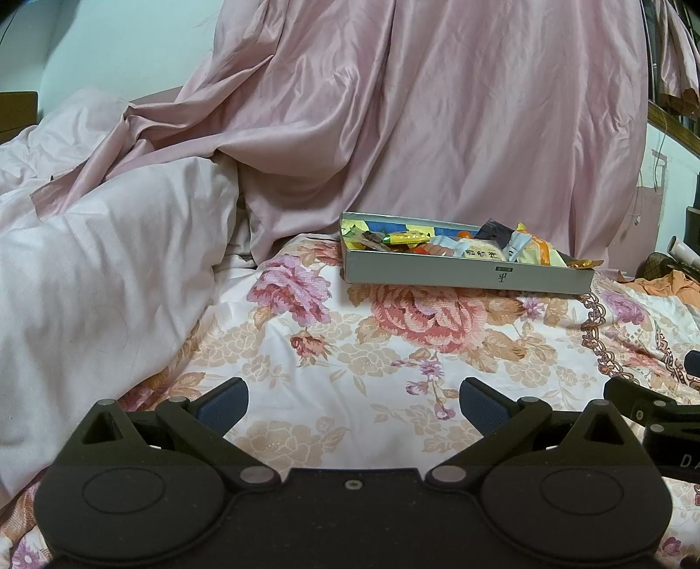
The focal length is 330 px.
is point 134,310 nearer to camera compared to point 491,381 yes
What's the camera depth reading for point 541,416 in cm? 7.7
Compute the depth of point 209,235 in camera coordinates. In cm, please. 35.1
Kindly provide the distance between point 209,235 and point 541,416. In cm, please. 36.8
